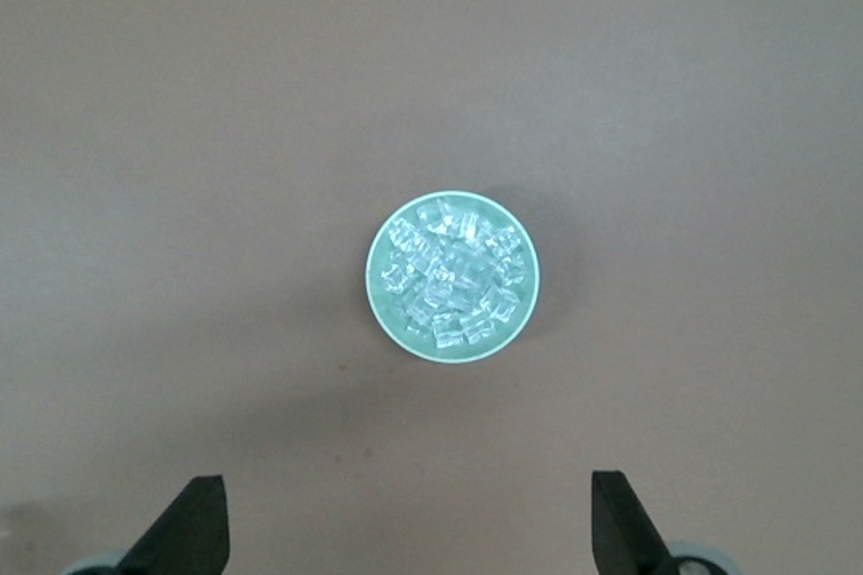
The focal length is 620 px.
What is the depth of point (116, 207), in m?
0.543
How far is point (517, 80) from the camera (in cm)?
51.7
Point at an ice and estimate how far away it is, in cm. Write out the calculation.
Location: (453, 274)
Opposite edges: (387, 256), (521, 298)
Apparent size = sqrt((521 - 387)^2 + (298 - 256)^2) = 140 px
Real size: about 11.2 cm
Distance from the camera = focal length * real size / apparent size = 620 * 11.2 / 140 = 49.6 cm
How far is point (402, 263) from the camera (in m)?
0.498
